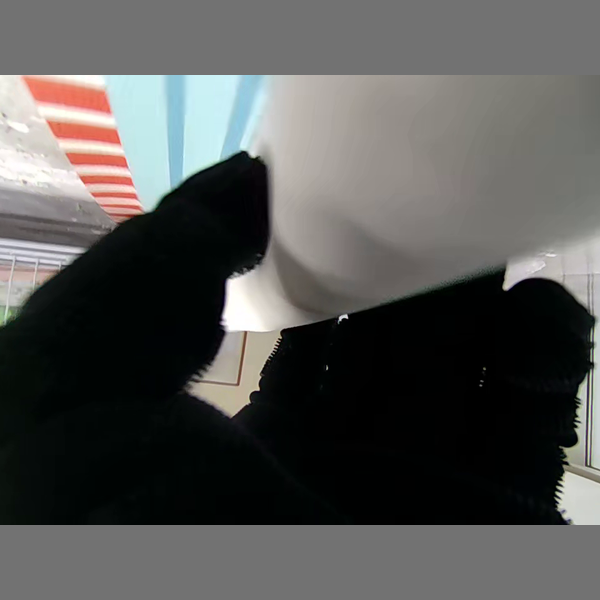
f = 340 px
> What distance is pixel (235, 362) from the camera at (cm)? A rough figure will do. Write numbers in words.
forty-eight centimetres
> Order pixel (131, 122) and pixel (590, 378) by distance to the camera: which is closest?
pixel (131, 122)
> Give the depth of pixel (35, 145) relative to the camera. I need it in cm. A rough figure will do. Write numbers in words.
fourteen centimetres
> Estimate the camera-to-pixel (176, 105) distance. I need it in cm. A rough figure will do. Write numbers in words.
eleven centimetres
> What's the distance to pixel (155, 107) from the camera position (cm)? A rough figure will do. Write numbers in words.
eleven centimetres
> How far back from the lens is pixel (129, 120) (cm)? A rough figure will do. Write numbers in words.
twelve centimetres
